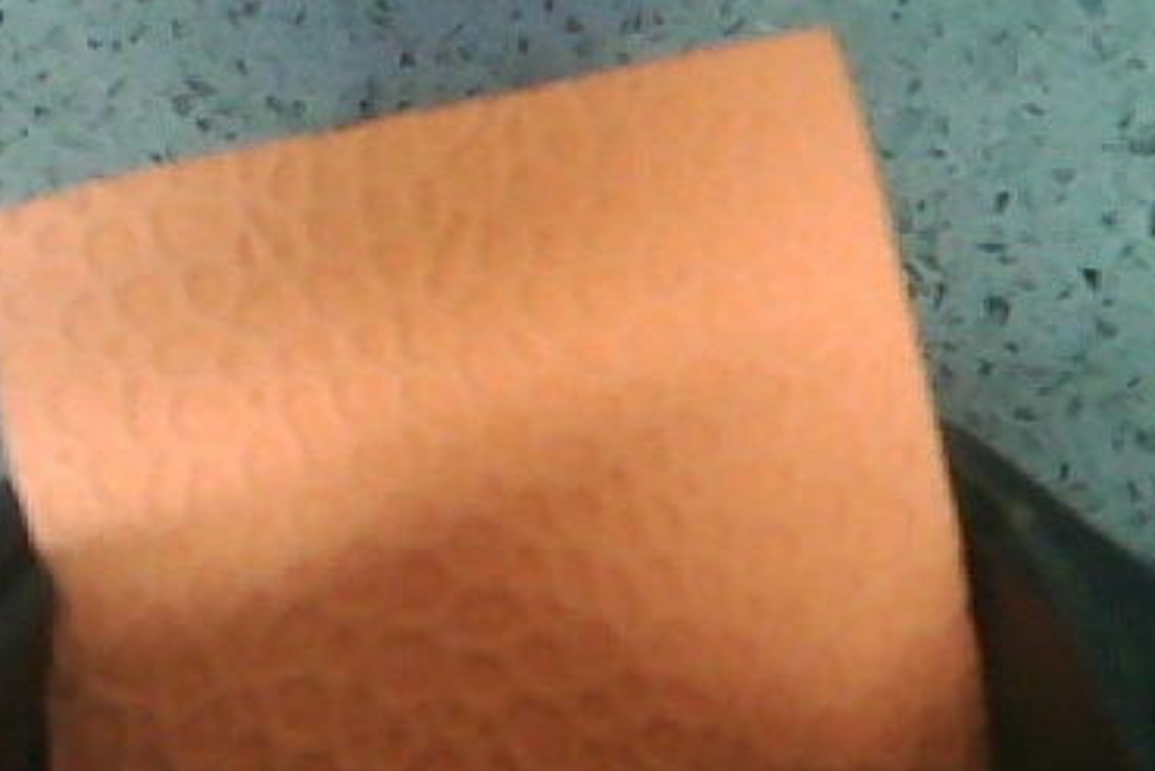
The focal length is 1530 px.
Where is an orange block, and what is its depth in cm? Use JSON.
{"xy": [479, 466], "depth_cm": 9.4}
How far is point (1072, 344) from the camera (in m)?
0.16
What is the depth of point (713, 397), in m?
0.10
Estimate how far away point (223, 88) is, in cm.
16.7
